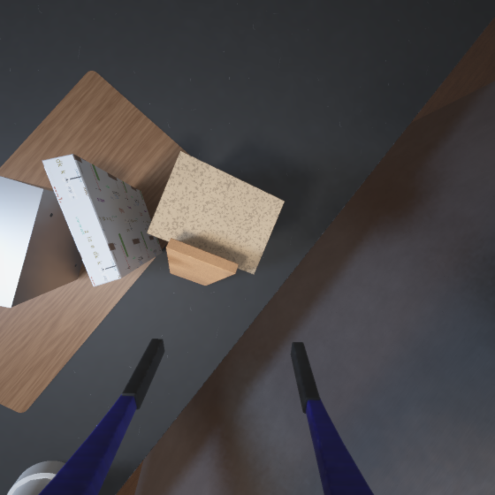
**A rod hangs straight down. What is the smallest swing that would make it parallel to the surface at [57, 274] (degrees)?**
0

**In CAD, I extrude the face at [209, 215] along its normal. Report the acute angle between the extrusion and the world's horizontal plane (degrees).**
90

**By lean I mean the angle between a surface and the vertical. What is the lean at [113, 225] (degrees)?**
0

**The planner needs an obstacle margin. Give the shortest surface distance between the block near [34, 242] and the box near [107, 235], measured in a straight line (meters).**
0.040

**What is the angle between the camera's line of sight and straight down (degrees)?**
13

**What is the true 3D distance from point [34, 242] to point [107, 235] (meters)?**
0.116

